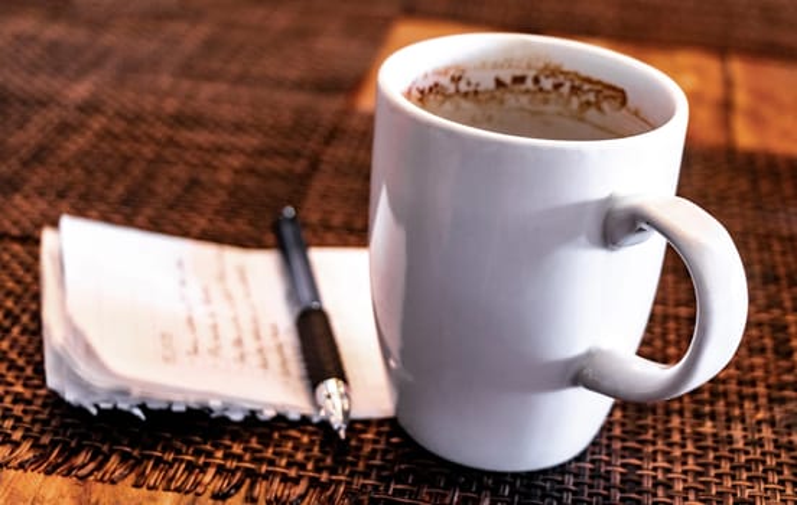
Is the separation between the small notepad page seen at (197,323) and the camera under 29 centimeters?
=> no
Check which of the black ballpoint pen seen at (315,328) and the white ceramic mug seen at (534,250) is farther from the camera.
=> the black ballpoint pen
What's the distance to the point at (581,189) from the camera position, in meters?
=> approximately 0.363 meters
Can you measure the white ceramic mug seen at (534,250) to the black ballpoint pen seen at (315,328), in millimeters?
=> approximately 99 millimeters
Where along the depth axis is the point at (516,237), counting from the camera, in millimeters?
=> approximately 367 millimeters
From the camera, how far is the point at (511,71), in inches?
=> approximately 17.0 inches
